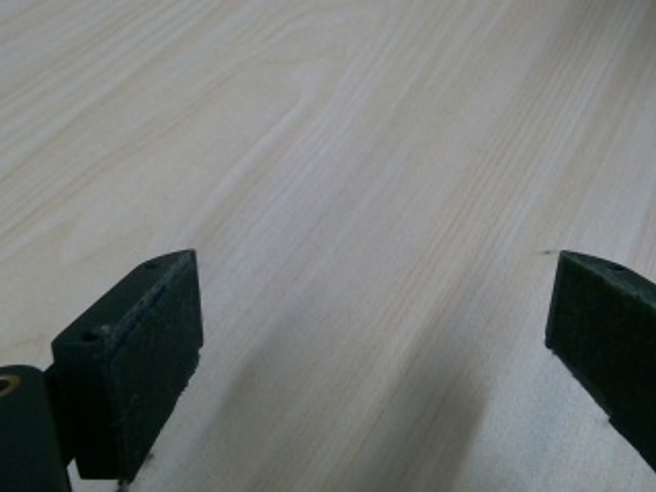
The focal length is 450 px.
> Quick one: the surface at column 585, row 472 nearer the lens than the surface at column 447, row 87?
Yes
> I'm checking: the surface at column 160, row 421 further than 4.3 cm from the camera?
Yes
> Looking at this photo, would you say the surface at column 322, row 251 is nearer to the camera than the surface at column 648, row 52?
Yes
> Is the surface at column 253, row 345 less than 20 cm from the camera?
Yes
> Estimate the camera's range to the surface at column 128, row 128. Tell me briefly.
It's roughly 15.8 cm from the lens.
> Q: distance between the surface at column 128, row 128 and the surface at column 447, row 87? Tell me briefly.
It comes to 11.9 cm.
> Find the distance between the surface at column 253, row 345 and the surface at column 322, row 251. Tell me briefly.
3.5 cm or so.
